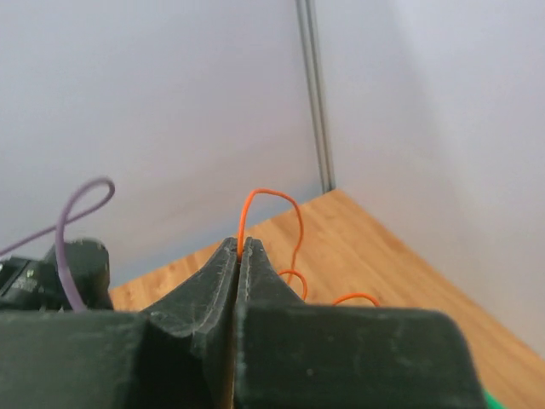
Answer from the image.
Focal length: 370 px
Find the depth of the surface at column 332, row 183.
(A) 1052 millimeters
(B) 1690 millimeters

A

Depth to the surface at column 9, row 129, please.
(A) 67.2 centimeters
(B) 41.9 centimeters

A

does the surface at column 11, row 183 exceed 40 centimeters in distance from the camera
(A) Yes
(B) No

A

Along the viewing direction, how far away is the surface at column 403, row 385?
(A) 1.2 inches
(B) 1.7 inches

A

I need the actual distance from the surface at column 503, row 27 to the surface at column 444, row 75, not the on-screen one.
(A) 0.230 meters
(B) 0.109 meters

B

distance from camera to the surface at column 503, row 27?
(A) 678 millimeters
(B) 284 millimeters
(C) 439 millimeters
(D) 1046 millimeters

C

